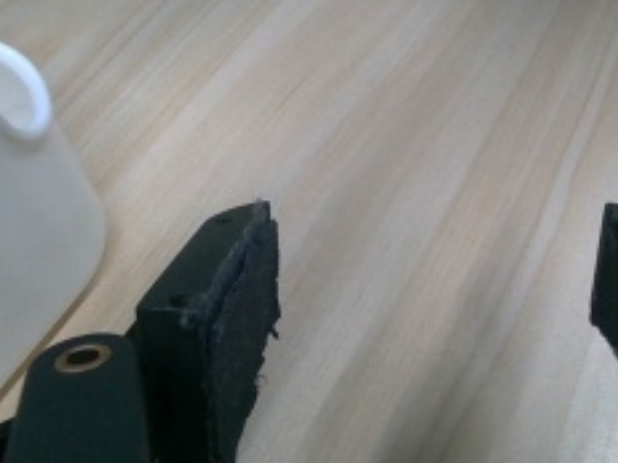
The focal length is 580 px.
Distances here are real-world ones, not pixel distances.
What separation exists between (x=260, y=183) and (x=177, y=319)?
0.097m

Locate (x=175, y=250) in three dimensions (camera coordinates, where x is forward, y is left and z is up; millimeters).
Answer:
(156, 34, -5)

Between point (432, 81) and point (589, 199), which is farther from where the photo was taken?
point (432, 81)

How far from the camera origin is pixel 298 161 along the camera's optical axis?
165 millimetres

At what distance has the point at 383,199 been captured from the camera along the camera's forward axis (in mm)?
158

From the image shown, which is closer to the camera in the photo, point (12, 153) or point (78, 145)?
point (12, 153)

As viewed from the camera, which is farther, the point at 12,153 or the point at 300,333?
the point at 300,333

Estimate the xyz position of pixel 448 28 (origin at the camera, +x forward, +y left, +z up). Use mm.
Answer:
(184, -46, 67)

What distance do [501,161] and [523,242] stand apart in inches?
1.01

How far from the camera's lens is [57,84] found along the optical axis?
18.4 cm

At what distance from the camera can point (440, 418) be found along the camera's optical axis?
0.131m

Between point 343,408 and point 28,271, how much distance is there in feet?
0.237

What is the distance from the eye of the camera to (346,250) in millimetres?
152

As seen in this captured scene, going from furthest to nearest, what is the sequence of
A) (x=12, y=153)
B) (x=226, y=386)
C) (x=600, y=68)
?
(x=600, y=68) → (x=12, y=153) → (x=226, y=386)

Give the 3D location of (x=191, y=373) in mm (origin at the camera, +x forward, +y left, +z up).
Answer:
(71, 13, -16)

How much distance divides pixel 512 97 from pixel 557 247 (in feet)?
0.167

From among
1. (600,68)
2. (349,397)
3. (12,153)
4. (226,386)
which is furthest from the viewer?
(600,68)

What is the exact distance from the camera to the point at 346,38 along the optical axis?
0.185m

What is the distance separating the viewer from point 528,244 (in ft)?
0.486

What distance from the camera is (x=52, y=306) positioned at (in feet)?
0.450

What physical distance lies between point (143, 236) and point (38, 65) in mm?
73

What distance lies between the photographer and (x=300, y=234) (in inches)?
6.12

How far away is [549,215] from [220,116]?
0.324ft
